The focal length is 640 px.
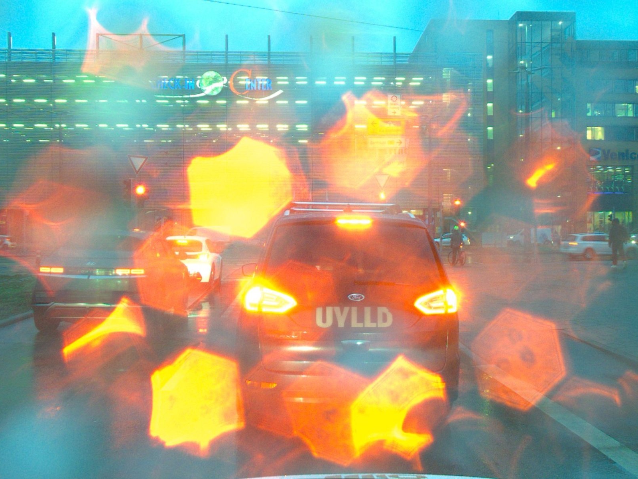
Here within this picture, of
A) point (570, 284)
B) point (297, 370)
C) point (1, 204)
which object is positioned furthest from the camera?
point (1, 204)

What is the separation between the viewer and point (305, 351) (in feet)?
15.3

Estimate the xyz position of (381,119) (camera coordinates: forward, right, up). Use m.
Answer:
(27.04, 2.61, 4.80)

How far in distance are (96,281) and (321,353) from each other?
20.1 ft

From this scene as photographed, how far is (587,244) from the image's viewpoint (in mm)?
37140

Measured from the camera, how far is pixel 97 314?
980cm

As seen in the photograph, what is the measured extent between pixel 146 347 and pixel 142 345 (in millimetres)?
70

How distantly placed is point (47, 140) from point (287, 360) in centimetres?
8420

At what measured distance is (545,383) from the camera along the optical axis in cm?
687

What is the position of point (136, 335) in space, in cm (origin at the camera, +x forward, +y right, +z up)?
(976, -274, -137)

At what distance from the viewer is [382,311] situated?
15.5 feet

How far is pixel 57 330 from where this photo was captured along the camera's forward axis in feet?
32.2

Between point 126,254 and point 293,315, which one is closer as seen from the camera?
point 293,315

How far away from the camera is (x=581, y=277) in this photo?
61.6 ft

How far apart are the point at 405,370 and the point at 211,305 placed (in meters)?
13.7

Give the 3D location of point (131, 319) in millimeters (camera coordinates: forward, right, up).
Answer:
(9898, -2846, -1160)

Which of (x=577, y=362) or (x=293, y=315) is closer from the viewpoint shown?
(x=293, y=315)

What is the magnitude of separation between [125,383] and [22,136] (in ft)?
263

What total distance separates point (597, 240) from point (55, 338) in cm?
3439

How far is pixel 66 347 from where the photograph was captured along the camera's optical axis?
961 centimetres

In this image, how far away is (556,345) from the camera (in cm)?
891

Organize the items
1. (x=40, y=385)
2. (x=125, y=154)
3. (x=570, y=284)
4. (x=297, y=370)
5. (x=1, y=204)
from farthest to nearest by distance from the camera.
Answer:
1. (x=1, y=204)
2. (x=125, y=154)
3. (x=570, y=284)
4. (x=40, y=385)
5. (x=297, y=370)

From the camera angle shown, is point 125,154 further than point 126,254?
Yes
